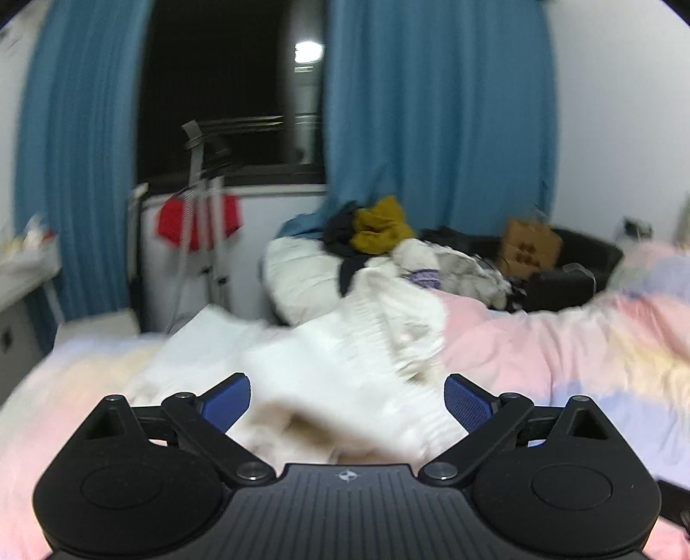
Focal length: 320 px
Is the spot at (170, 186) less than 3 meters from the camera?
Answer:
Yes
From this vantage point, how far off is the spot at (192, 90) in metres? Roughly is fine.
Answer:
1.2
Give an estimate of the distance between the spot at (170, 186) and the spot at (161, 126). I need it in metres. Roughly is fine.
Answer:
0.4
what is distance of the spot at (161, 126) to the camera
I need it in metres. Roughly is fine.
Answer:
1.3
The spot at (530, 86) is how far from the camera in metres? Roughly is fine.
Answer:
1.4
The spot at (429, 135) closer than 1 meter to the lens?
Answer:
No
